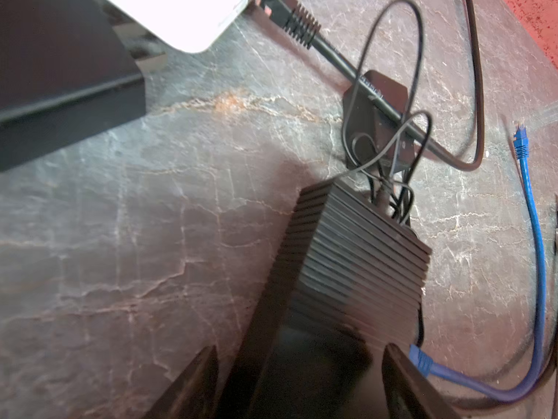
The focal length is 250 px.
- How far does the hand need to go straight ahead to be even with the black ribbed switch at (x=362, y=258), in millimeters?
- 22mm
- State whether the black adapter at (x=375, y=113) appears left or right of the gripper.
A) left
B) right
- B
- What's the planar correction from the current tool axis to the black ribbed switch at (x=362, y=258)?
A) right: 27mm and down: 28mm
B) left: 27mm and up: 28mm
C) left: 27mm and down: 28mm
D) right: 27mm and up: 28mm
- D
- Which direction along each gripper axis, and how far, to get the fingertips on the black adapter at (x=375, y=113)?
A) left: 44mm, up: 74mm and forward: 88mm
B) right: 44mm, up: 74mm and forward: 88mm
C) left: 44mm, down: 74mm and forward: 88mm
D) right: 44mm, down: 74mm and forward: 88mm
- B
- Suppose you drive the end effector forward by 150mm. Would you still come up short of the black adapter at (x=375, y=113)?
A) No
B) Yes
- A
